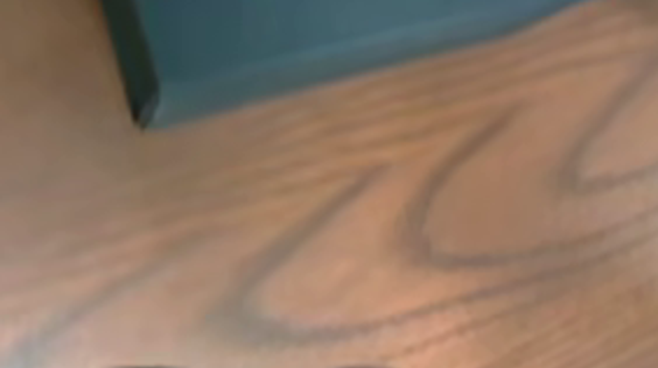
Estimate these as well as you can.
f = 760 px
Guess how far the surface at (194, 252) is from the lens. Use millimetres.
Approximately 346 mm.
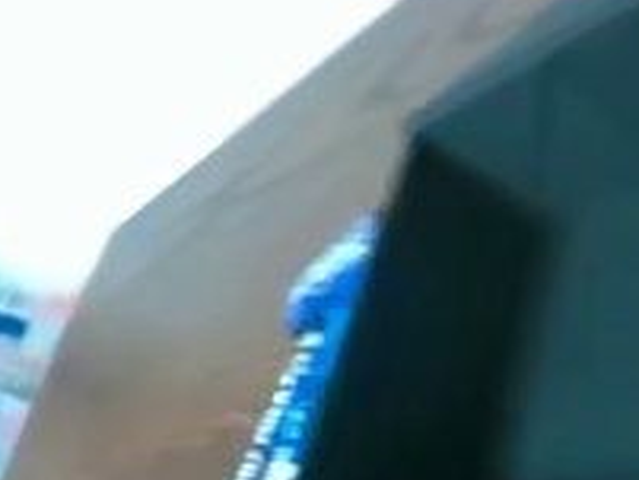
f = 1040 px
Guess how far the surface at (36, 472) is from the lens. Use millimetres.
Approximately 898 mm.
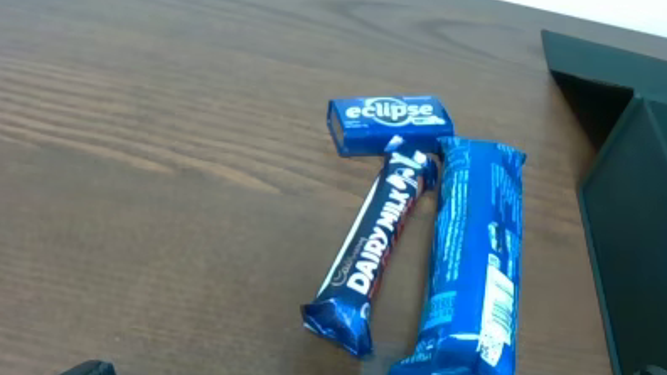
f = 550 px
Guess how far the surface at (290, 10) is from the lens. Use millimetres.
Approximately 484 mm.
